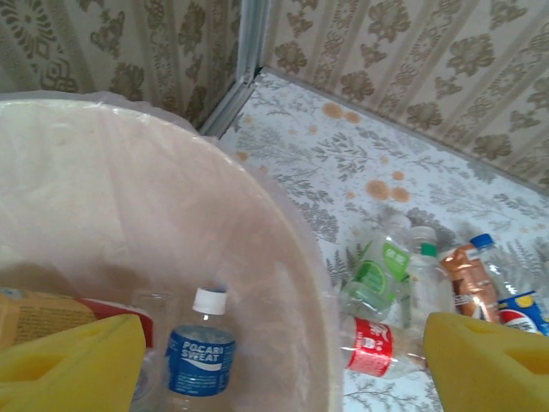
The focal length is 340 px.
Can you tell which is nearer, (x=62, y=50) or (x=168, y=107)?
(x=62, y=50)

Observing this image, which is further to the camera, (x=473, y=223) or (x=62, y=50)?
(x=473, y=223)

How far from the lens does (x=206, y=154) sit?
193mm

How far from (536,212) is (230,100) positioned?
0.596 meters

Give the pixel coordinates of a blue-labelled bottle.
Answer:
(199, 352)

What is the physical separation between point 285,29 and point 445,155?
382 mm

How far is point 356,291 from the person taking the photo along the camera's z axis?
0.424 metres

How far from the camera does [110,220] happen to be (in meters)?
0.270

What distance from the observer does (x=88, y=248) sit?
0.286 metres

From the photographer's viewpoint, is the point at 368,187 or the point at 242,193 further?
the point at 368,187

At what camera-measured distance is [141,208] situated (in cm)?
26.1

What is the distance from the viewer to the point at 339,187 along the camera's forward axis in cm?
55.2

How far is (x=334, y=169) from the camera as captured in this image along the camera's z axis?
56.9 cm

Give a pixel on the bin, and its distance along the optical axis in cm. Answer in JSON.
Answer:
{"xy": [121, 190], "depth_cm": 24.5}

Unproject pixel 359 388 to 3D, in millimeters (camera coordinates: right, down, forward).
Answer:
(103, 226, 413)

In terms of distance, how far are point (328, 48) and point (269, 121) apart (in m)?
0.175

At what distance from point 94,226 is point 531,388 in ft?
0.946

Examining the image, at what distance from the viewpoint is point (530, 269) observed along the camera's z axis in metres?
0.540

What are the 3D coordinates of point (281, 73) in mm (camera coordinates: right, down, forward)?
(9, -268, 672)
